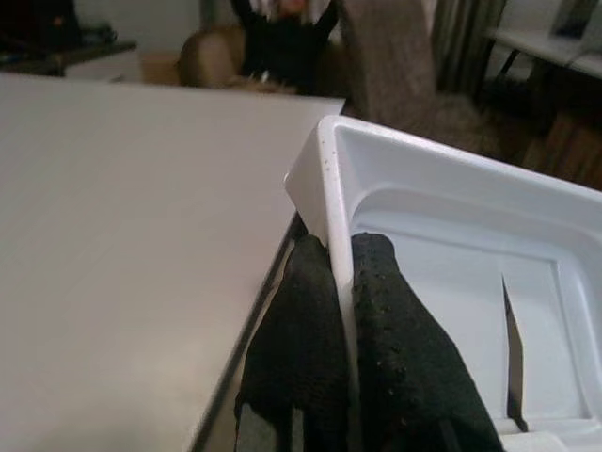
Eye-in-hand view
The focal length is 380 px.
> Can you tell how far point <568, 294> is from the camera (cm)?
15.7
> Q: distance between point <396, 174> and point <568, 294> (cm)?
10.1
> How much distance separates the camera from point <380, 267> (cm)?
7.5
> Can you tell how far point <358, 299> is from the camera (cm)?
6.9
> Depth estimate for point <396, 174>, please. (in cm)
11.6
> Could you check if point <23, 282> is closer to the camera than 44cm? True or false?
True.
